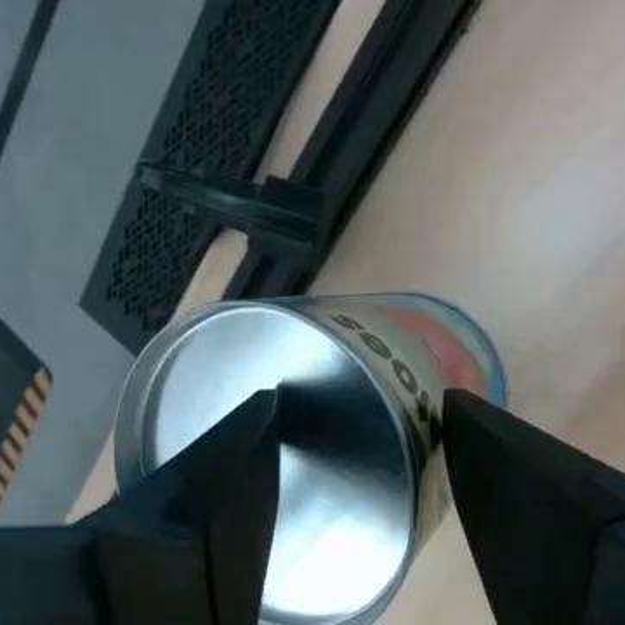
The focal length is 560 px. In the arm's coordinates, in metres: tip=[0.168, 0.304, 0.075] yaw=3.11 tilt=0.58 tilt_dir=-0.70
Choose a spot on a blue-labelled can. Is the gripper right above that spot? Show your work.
Blue-labelled can: pixel (210, 375)
Where the gripper would land: (361, 415)
Offset right in the image ≈ -0.025 m
Offset up in the image ≈ 0.008 m
Image right, in the arm's axes = (cos(yaw), sin(yaw)) = (cos(3.11), sin(3.11)) = (-1.000, 0.032)
Image up, in the arm's axes = (-sin(yaw), cos(yaw)) = (-0.032, -1.000)
Move = offset right × image right + offset up × image up = -0.025 × (-1.000, 0.032) + 0.008 × (-0.032, -1.000) = (0.025, -0.009) m
New position = tip + move = (0.168, 0.304) + (0.025, -0.009) = (0.193, 0.295) m
Length of the move = √(0.025² + (-0.009)²) = 0.027 m
Lined up (within 0.02 m)? 0.027 ≥ 0.02, so no
